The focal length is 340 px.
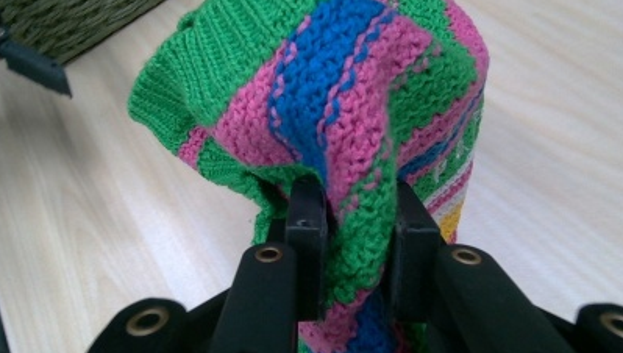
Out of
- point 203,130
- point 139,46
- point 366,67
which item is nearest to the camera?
point 366,67

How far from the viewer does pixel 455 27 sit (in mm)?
89

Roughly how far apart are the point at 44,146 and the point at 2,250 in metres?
0.087

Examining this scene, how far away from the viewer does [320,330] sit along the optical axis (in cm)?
8.3

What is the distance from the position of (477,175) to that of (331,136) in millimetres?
166

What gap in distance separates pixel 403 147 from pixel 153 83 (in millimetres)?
69

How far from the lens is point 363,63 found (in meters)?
0.070

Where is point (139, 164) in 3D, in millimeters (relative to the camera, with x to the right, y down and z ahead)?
(-130, -9, 258)

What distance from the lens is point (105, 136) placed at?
275 millimetres

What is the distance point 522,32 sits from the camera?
238 mm

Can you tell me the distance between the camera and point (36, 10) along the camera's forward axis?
0.900 feet

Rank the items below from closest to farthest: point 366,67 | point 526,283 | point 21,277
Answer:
1. point 366,67
2. point 526,283
3. point 21,277

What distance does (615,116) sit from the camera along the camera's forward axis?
0.666 ft

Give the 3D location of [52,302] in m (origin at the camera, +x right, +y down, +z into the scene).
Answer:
(-0.174, 0.085, 0.228)

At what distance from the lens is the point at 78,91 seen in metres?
0.301

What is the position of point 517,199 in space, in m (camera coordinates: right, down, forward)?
(0.120, 0.013, 0.196)

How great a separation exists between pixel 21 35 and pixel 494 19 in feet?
1.234

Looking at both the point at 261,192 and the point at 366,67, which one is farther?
the point at 261,192

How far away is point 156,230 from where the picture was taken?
0.234 metres

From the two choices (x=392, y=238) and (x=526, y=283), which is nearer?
(x=392, y=238)

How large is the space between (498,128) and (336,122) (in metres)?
0.184

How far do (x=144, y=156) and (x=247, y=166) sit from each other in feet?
0.664

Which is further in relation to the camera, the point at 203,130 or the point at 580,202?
the point at 580,202
